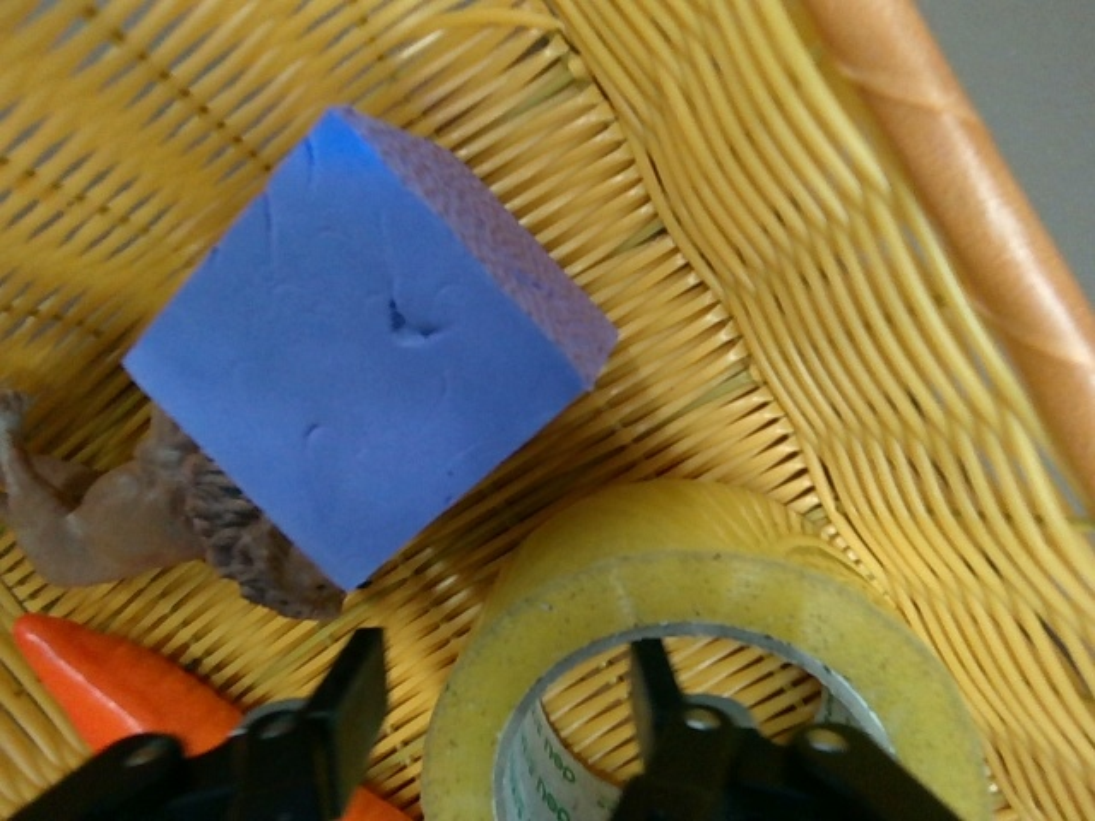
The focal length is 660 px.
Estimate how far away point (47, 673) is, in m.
0.17
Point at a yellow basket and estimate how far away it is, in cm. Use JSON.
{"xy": [770, 183], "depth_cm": 12.0}
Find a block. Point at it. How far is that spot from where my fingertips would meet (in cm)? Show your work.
Where the fingertips would meet: at (508, 654), depth ~ 16.4 cm
Block: at (373, 337), depth ~ 11.4 cm
Ahead = object depth - fingertip depth = 11.4 - 16.4 = -5.0 cm
Right of the fingertips ~ -2.0 cm
Down from the fingertips ~ -7.3 cm
Total distance = sqrt(ahead**2 + right**2 + down**2) = sqrt((-5.0)**2 + (-2.0)**2 + (-7.3)**2) = 9.1 cm
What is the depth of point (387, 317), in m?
0.11
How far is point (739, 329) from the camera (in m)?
0.16
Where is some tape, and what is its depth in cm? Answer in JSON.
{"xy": [668, 556], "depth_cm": 11.9}
